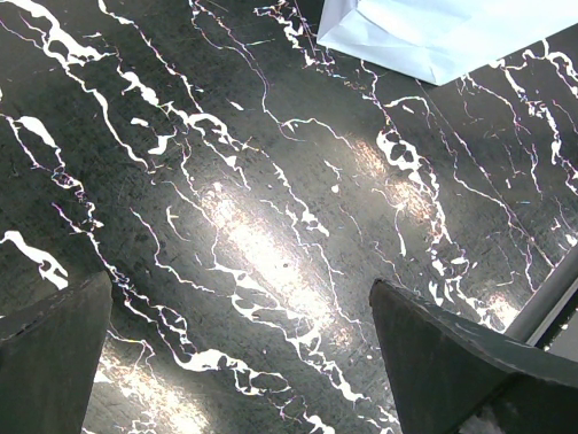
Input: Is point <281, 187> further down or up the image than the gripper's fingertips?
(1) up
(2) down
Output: (1) up
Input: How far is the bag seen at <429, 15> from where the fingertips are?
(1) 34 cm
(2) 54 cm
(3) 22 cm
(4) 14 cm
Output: (3) 22 cm
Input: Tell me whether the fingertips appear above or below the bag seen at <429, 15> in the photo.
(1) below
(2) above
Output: (1) below
